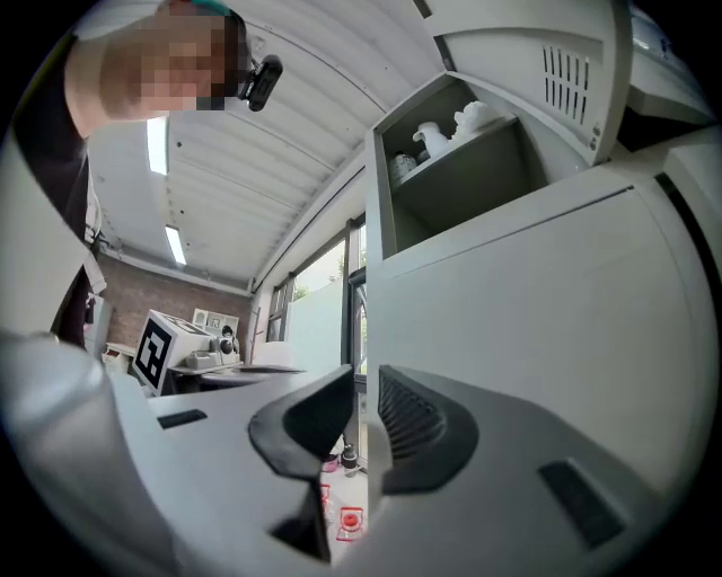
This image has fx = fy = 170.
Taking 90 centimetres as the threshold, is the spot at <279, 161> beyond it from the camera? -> Yep
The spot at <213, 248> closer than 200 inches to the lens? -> Yep
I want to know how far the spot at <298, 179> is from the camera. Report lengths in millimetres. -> Around 1601 millimetres
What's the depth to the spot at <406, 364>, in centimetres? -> Around 15.0 centimetres
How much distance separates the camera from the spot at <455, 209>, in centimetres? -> Around 35.9 centimetres
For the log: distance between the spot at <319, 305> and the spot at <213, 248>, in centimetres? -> Around 267.4 centimetres
